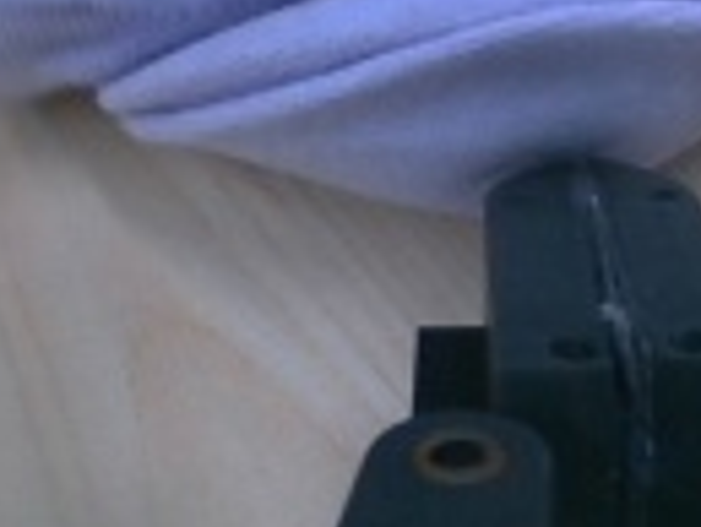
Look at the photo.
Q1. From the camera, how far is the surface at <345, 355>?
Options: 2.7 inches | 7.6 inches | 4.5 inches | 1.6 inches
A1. 4.5 inches

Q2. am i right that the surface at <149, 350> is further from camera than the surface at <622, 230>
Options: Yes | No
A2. Yes

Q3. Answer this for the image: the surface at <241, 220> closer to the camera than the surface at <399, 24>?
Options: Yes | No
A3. No

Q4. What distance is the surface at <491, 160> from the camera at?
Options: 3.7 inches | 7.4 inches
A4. 3.7 inches

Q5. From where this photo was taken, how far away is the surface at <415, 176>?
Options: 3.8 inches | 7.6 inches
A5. 3.8 inches

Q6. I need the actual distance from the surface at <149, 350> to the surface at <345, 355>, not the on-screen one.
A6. 0.8 inches

